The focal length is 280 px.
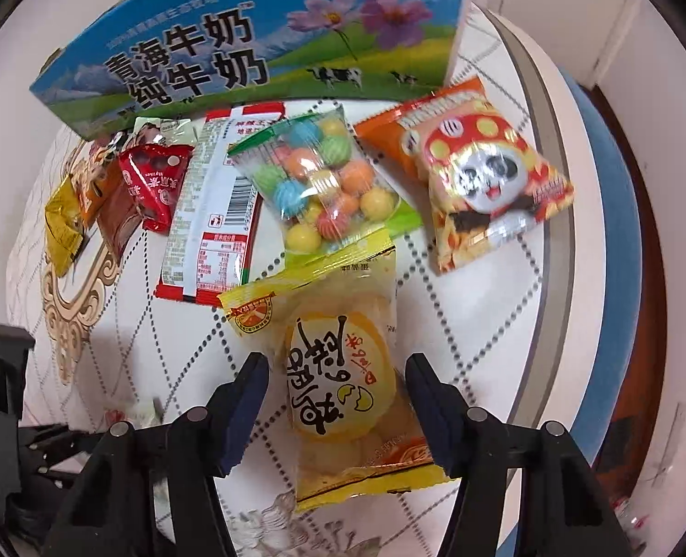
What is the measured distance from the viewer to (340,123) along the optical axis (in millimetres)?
136

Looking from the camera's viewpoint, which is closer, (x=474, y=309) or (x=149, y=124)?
(x=474, y=309)

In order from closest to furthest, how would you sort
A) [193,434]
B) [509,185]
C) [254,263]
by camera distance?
[193,434] → [509,185] → [254,263]

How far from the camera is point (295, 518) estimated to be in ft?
0.392

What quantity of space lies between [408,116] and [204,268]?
0.430 ft

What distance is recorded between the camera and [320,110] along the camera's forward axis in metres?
0.153

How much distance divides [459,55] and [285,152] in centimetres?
14.2

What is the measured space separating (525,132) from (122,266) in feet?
0.945

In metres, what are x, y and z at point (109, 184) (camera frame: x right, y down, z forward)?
(-0.195, -0.080, 0.168)

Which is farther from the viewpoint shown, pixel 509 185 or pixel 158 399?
pixel 158 399

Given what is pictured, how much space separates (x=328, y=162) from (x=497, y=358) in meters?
0.124

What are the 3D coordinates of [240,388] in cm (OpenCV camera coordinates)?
(-3.5, 3.8, 8.7)

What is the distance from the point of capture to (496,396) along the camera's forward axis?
113 mm

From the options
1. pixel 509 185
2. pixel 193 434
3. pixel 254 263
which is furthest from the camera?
pixel 254 263

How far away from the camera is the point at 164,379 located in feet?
0.486

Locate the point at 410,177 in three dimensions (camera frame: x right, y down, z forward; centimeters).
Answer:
(3.4, -5.1, 13.5)

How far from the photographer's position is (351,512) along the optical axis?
0.384ft

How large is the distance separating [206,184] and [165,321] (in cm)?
8.9

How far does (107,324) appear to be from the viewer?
0.533 feet

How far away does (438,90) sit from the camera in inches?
4.99

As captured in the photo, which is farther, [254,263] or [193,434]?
[254,263]

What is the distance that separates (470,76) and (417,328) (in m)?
0.158

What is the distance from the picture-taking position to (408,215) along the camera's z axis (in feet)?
0.429
